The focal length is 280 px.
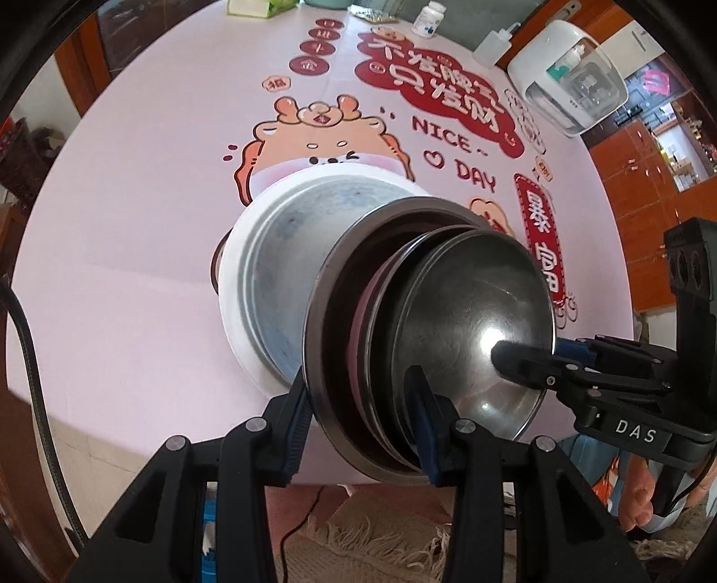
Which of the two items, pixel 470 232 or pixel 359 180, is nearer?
pixel 470 232

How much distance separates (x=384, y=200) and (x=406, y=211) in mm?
103

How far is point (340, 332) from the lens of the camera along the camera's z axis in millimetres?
107

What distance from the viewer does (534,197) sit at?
1.131ft

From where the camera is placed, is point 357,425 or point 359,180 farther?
point 359,180

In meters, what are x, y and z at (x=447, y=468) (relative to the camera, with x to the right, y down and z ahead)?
(0.025, 0.046, 0.064)

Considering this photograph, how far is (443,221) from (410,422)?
10.0 centimetres

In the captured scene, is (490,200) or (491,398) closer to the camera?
(491,398)

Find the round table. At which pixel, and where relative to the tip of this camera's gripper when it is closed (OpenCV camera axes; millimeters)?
(134,224), offset (-195, -105, 45)

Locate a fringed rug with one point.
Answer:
(381,538)

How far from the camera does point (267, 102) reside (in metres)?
0.235

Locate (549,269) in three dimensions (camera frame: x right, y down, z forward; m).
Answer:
(0.274, -0.050, 0.321)

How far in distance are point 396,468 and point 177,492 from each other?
95 mm

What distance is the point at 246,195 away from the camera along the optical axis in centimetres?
21.2

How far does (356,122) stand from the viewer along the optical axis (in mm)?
262

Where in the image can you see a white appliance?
[569,85]

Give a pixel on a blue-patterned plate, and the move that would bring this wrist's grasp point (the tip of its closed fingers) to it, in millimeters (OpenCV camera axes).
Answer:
(287, 250), offset (-49, -72, 58)

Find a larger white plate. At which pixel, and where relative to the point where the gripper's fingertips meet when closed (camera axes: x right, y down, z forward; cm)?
(233, 287), offset (-8.5, -4.7, 4.8)

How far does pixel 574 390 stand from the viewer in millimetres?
94

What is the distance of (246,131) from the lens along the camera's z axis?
222 millimetres

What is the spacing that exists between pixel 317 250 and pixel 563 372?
18.1 cm

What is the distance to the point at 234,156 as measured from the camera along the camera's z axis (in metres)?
0.214
